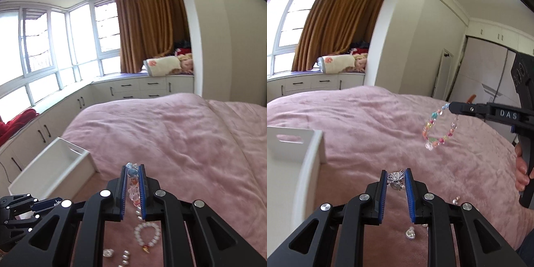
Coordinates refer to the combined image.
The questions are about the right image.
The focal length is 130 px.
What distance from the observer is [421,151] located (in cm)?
41.4

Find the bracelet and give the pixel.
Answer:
(438, 131)

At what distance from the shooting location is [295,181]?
7.63 inches

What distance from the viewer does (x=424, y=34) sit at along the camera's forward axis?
1439 mm

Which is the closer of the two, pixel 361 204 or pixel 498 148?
pixel 361 204

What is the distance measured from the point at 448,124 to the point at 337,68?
54.67 inches

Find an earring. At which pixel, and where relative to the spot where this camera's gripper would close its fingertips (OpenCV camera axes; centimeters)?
(456, 200), offset (15.7, 12.9, 14.6)

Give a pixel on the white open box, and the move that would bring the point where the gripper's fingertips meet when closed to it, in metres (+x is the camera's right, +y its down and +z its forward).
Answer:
[290, 164], offset (-0.270, 0.030, 0.092)

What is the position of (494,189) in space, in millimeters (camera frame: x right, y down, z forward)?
(314, 175, 300)

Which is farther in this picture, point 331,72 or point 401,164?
point 331,72

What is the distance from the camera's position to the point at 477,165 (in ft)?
1.248

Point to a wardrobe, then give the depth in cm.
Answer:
(485, 72), 178.3 cm

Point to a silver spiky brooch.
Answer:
[395, 178]

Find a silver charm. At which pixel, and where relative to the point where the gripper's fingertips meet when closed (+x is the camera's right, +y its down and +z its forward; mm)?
(410,234), offset (29, 150, 58)

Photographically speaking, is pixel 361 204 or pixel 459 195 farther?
pixel 459 195

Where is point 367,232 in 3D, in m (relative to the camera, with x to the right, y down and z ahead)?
(-0.057, 0.177, 0.170)

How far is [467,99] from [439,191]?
2438 mm

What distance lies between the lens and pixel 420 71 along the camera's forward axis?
5.896 ft

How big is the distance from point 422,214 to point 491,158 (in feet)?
2.203

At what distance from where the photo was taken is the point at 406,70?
1633mm

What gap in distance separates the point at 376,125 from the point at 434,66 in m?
1.930

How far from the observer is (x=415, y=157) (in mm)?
380

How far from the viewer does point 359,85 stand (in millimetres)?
1593
